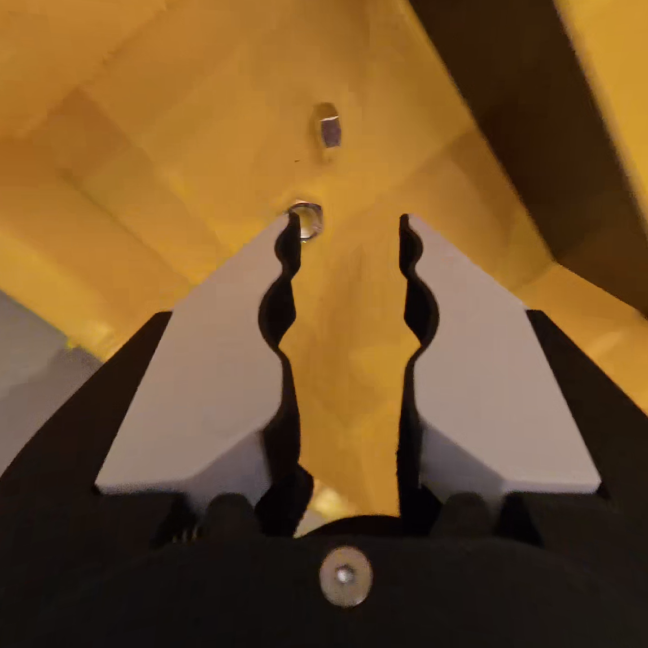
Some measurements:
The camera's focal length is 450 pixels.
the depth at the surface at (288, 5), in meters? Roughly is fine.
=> 0.14
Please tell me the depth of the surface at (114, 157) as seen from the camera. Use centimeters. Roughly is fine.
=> 16
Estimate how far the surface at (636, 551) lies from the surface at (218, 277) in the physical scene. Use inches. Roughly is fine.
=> 3
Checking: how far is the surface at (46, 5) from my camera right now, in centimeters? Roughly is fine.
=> 9
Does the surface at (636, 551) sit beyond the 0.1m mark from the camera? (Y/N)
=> N
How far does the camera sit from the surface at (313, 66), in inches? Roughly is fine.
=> 6
